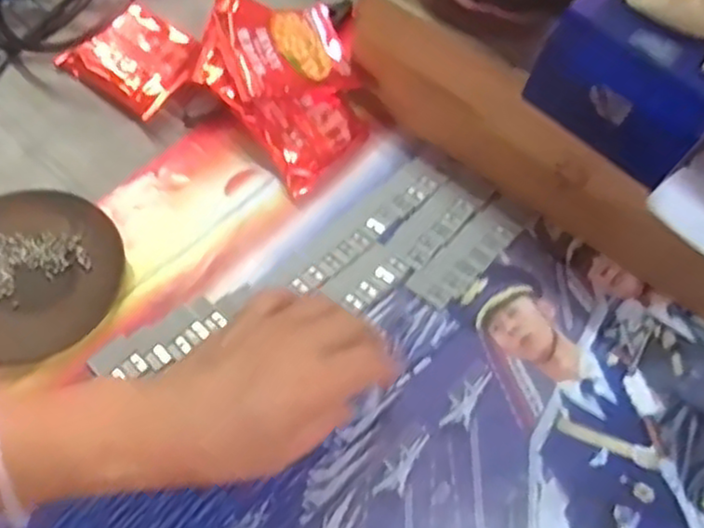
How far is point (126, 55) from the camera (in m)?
0.52
